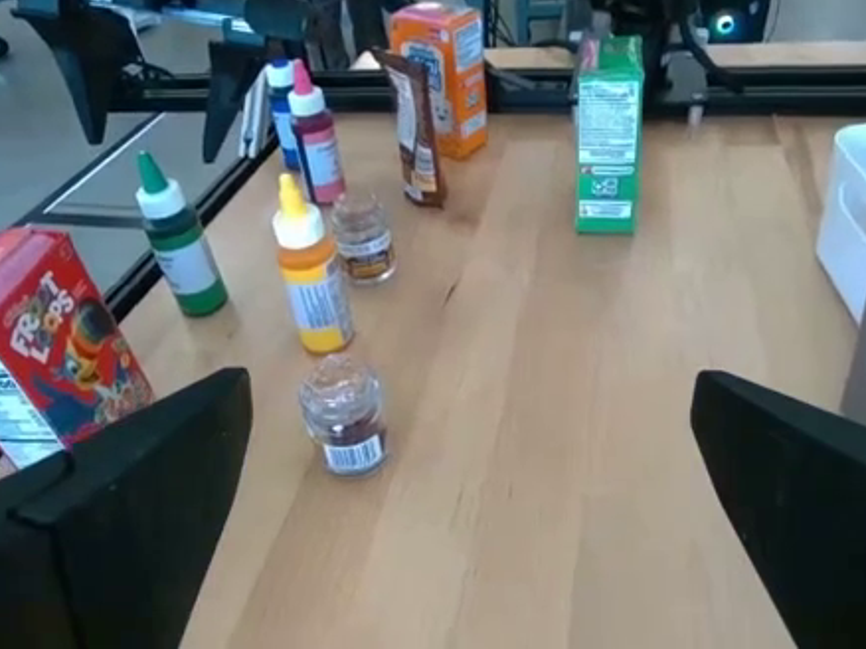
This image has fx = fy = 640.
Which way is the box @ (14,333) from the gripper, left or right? Left, that's it.
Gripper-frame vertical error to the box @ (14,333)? You'd move 66 millimeters down.
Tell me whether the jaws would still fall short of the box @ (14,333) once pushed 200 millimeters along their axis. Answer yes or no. no
